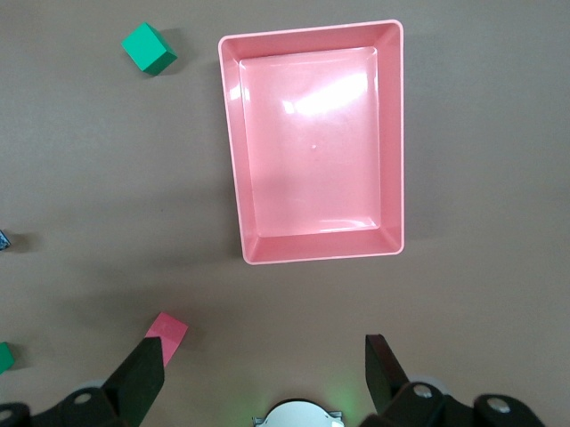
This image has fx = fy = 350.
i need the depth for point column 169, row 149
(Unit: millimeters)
580
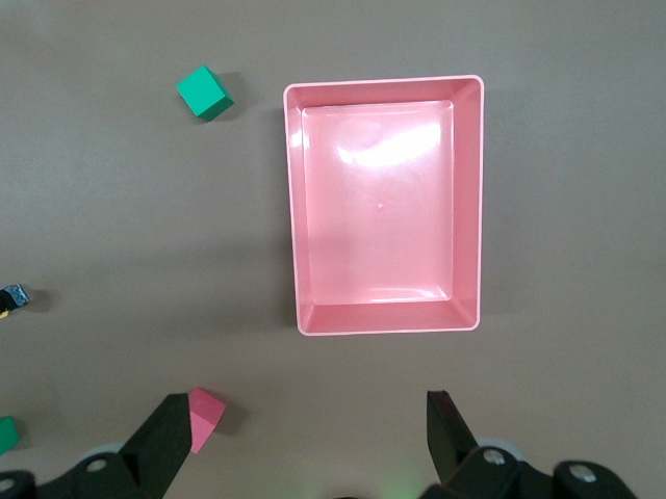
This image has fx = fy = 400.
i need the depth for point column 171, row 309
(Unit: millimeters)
641
